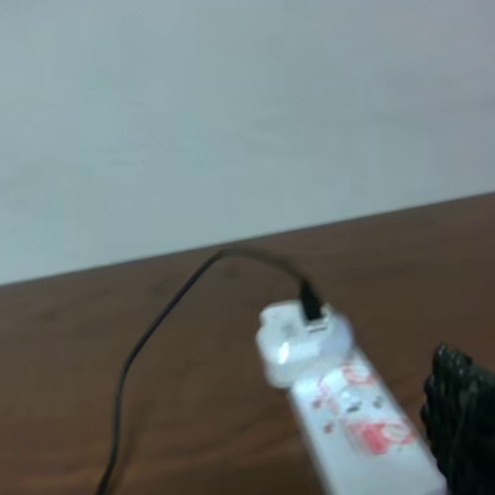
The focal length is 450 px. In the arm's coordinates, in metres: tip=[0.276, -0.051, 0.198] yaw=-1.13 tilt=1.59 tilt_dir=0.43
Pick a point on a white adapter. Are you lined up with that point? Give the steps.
White adapter: at (371, 455)
Spot straight below the gripper: below the image
Error right in the image ≈ 0.083 m
Error up in the image ≈ 0.128 m
Image right, in the arm's axes = (cos(yaw), sin(yaw)) = (cos(-1.13), sin(-1.13)) = (0.427, -0.904)
Image up, in the arm's axes = (-sin(yaw), cos(yaw)) = (0.904, 0.427)
Move = error right · image right + error up · image up = 0.083 · (0.427, -0.904) + 0.128 · (0.904, 0.427) = (0.151, -0.020) m
Goal = tip + move = (0.276, -0.051) + (0.151, -0.020) = (0.427, -0.071) m
Length of the move = √(0.151² + (-0.020)²) = 0.152 m
Lined up (within 0.02 m)? 0.152 ≥ 0.02, so no
